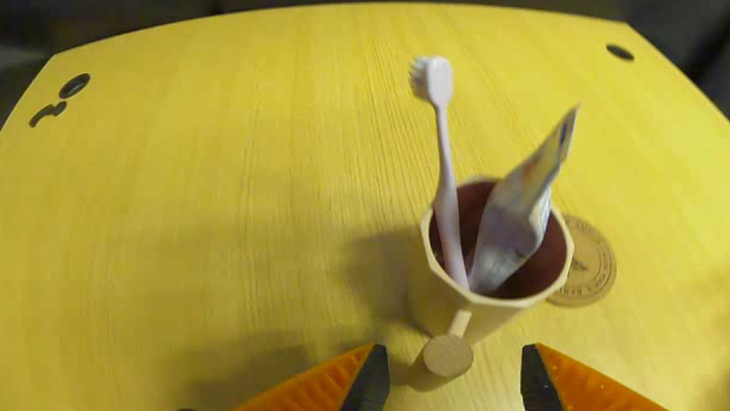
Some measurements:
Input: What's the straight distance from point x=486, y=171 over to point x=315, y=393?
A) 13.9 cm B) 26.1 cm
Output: B
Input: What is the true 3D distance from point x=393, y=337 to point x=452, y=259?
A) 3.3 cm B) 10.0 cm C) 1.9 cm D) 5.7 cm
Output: B
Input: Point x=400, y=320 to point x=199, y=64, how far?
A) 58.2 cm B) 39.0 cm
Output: B
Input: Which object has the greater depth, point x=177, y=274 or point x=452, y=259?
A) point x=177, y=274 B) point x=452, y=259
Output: A
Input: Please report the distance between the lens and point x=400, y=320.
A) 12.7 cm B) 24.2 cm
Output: B
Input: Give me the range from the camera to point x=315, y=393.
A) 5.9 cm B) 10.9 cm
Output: B
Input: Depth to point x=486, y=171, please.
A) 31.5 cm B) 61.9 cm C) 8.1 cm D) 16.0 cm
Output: A
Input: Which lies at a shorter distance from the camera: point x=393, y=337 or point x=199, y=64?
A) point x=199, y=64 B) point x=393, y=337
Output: B
